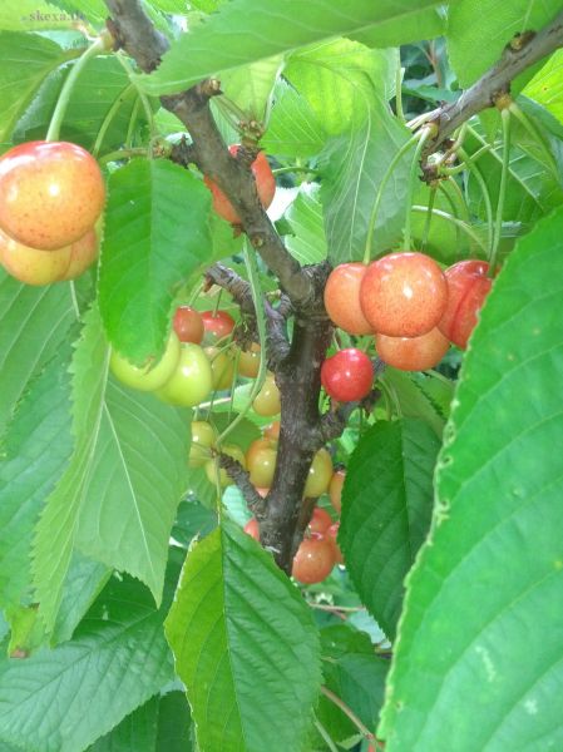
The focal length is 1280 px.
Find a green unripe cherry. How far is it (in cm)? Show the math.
Pixel: (148, 370)
Endpoints: (115, 376), (178, 359)
Span in pixels = sqrt((178 - 115)^2 + (376 - 359)^2) = 65 px
True span: about 1.6 cm
Distance from the camera = focal length * true span / span in pixels = 1280 * 1.6 / 65 = 31.5 cm
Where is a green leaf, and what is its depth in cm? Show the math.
Pixel: (113, 479)
Endpoints: (50, 629), (95, 311)
Span in pixels = sqrt((95 - 50)^2 + (629 - 311)^2) = 321 px
True span: about 8.9 cm
Distance from the camera = focal length * true span / span in pixels = 1280 * 8.9 / 321 = 35.5 cm
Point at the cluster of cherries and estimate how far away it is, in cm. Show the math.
Pixel: (400, 315)
Endpoints: (322, 365), (488, 266)
Span in pixels = sqrt((488 - 322)^2 + (365 - 266)^2) = 193 px
True span: about 4.8 cm
Distance from the camera = focal length * true span / span in pixels = 1280 * 4.8 / 193 = 31.8 cm
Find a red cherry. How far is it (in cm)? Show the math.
Pixel: (464, 300)
Endpoints: (454, 344), (473, 261)
Span in pixels = sqrt((473 - 454)^2 + (344 - 261)^2) = 85 px
True span: about 2.1 cm
Distance from the camera = focal length * true span / span in pixels = 1280 * 2.1 / 85 = 31.6 cm
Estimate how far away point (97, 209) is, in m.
0.280
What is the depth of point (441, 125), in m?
0.336
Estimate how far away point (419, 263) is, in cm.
31.1
